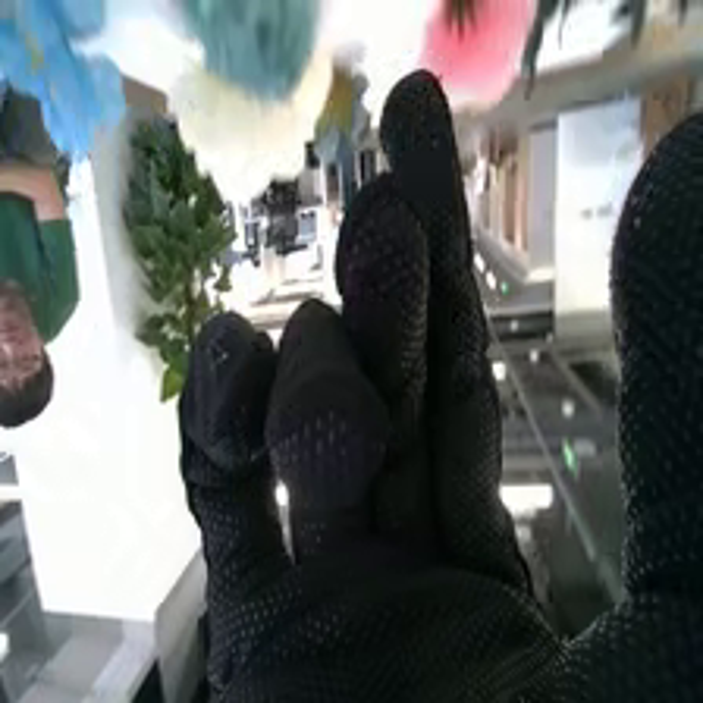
What's the camera's distance to the leaves at pixel <171, 236>? A rough figure will do.
Roughly 2.9 m
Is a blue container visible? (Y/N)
N
